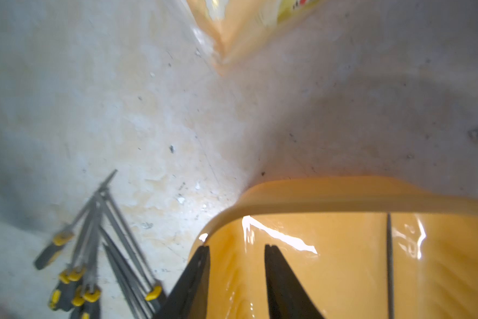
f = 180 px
Q1. State the gripper-frame displacement from the fingertips to the tissue pack located at 245,24. (Unit: m) Digits only. Count right and up and forward as positive.
A1. [0.007, 0.102, 0.057]

